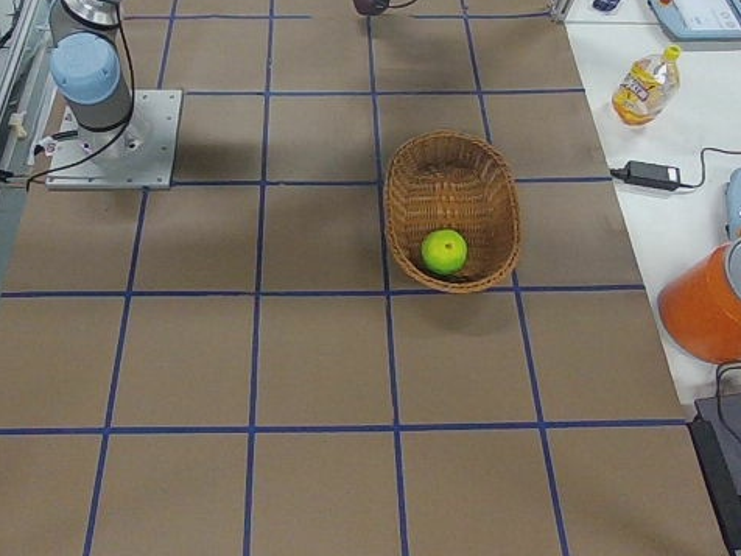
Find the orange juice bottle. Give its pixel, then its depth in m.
(646, 86), 1.261 m
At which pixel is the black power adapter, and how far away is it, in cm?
(634, 172), 126.0 cm
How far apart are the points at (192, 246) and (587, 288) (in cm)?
74.6
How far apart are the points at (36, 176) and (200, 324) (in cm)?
49.1
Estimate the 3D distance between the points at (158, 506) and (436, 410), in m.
0.468
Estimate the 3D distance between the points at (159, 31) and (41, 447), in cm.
94.4
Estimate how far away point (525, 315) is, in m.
1.036
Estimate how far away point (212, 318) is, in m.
1.039
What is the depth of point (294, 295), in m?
1.060
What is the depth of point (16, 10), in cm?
238.1
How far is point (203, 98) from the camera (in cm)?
129.5
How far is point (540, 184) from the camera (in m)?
1.176
